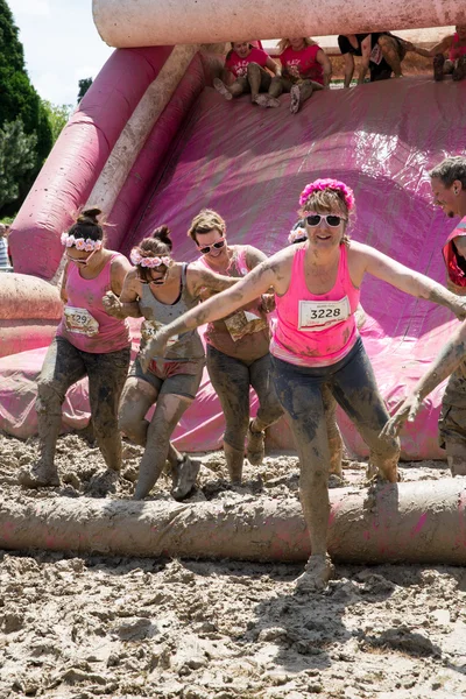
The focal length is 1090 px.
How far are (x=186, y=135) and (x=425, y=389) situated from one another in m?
7.87

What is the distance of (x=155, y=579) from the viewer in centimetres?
488

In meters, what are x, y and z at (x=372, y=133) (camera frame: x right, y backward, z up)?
(1.29, -10.05, 2.00)

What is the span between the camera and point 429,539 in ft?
15.5

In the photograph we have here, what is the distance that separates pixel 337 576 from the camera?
4.81 m

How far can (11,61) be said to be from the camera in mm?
27312

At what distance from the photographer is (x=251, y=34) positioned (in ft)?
34.1

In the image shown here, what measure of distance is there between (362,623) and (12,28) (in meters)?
25.6

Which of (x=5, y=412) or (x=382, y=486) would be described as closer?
(x=382, y=486)

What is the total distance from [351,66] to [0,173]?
1476cm

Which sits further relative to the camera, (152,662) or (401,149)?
(401,149)

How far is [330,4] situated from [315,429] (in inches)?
254

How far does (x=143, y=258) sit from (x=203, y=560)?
159 centimetres

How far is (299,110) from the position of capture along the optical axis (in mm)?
10875

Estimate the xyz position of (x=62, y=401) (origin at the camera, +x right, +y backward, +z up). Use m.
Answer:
(-0.98, -6.23, -0.30)

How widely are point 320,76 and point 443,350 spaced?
25.1 feet

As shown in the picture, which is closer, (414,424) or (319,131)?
(414,424)

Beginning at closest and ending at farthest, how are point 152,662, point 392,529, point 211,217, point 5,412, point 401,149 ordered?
1. point 152,662
2. point 392,529
3. point 211,217
4. point 5,412
5. point 401,149

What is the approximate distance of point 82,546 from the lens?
528 centimetres

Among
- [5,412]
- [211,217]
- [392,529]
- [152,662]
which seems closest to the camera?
[152,662]

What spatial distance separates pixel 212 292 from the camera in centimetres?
581

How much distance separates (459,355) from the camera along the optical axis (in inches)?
165

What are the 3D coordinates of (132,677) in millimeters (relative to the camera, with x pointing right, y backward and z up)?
(-355, -3832, -1155)
